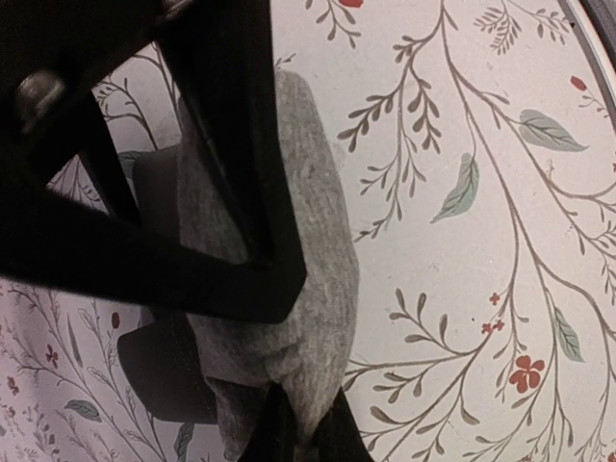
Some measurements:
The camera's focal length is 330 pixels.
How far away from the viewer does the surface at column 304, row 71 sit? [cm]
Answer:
11.9 cm
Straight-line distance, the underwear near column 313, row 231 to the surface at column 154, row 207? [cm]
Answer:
7.0 cm
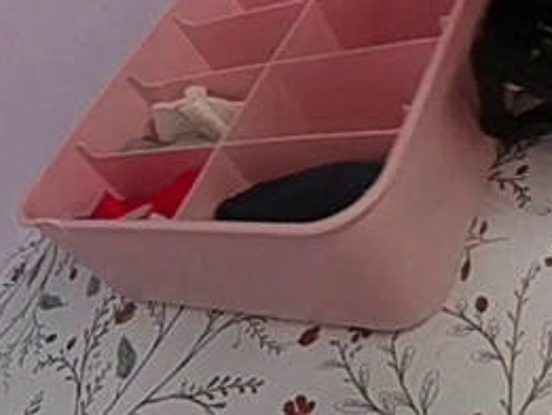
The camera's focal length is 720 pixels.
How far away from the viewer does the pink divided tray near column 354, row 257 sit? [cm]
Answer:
26.4 cm
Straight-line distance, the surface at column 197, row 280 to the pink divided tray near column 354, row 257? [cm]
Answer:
10.0 cm
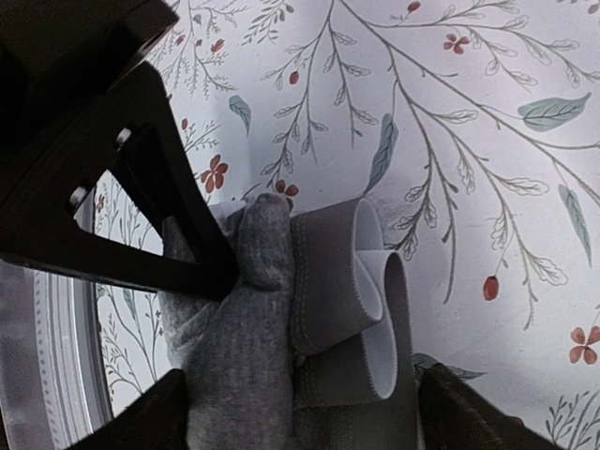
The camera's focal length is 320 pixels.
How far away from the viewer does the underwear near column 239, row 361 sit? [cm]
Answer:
8.4 cm
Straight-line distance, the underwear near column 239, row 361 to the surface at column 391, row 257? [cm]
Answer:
5.5 cm
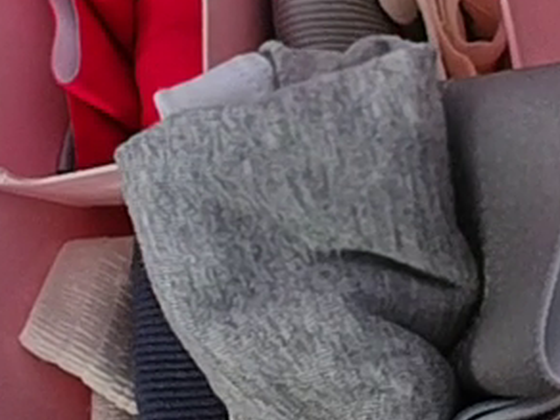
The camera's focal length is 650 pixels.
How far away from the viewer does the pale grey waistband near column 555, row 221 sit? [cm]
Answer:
7.7 cm
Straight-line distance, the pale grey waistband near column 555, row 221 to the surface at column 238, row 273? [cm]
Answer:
4.2 cm
